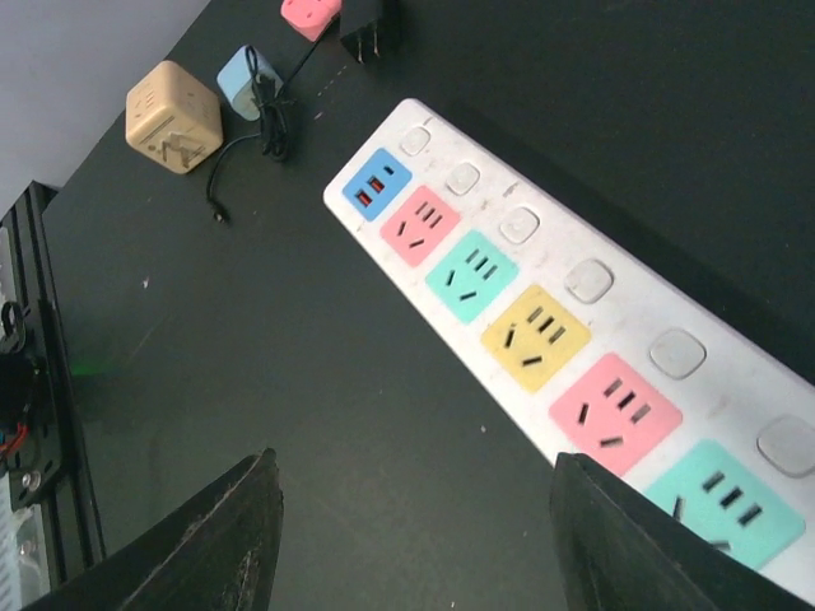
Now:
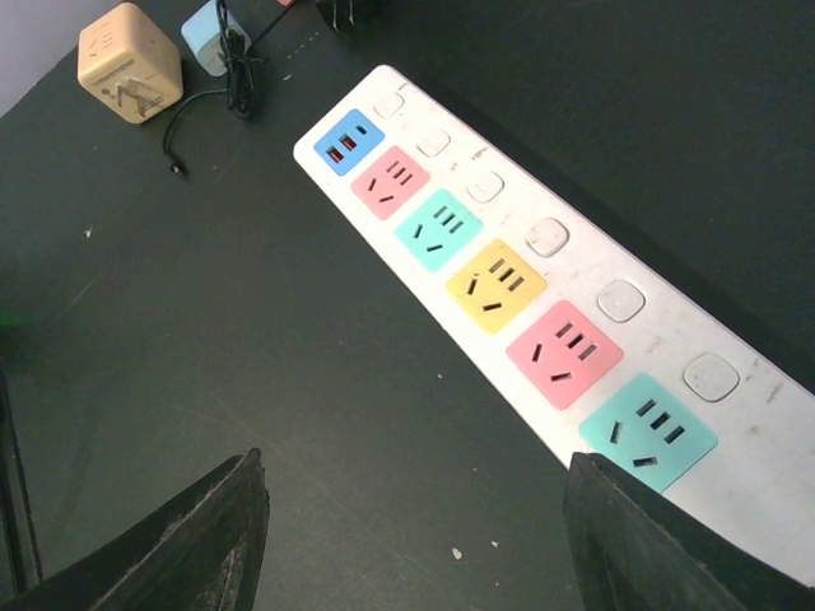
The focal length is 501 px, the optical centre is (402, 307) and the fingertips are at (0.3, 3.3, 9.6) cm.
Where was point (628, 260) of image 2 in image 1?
[684, 305]
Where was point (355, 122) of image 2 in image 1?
[382, 162]
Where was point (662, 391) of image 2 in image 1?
[732, 461]
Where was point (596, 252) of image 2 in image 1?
[646, 297]
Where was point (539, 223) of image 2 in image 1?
[579, 265]
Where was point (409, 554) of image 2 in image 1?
out of view
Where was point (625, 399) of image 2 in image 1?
[688, 469]
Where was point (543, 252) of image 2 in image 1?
[585, 298]
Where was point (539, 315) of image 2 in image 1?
[584, 371]
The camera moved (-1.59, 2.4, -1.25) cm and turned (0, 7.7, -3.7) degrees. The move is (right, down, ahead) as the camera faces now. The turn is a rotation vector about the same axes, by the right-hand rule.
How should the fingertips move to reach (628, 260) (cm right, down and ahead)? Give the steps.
Match in image 1: (684, 305)
Lens distortion: small
Corrected for the turn = (684, 305) rotated by (0, -7.7, 3.7) degrees = (601, 320)
Shift in y = 320 − 260 = 60 px
Pixels from centre = 320 − 307 = 13 px
Depth = (focal length × move down − pixels from centre × move ahead) ÷ shift = (501 × 2.4 − 13 × (-1.25)) ÷ 60 = (1202.4 − (-16.25)) ÷ 60 = 1218.65 ÷ 60 = 20.3 cm
Right of the camera = (x − centre x) × depth ÷ focal length = (628 − 402) × 20.3 ÷ 501 = 9.2 cm
Down from the camera = (y − centre y) × depth ÷ focal length = (260 − 307) × 20.3 ÷ 501 = -1.9 cm
Offset = (right, down, depth) − fingertips = (9.2, -1.9, 20.3) − (0.3, 3.3, 9.6) = (8.9, -5.2, 10.7) cm
Between the fingers? no
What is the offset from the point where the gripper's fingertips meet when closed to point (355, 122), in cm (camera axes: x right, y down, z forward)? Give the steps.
Match in image 1: (382, 162)
Lens distortion: small
Corrected for the turn = (382, 162) rotated by (0, -7.7, 3.7) degrees = (323, 157)
Shift in y = 157 − 122 = 35 px
Pixels from centre = 157 − 307 = -150 px
Depth = (focal length × move down − pixels from centre × move ahead) ÷ shift = (501 × 2.4 − (-150) × (-1.25)) ÷ 35 = (1202.4 − 187.5) ÷ 35 = 1014.9 ÷ 35 = 29.0 cm
Right of the camera = (x − centre x) × depth ÷ focal length = (355 − 402) × 29.0 ÷ 501 = -2.7 cm
Down from the camera = (y − centre y) × depth ÷ focal length = (122 − 307) × 29.0 ÷ 501 = -10.7 cm
Offset = (right, down, depth) − fingertips = (-2.7, -10.7, 29.0) − (0.3, 3.3, 9.6) = (-3.0, -14.0, 19.4) cm
Between the fingers? no
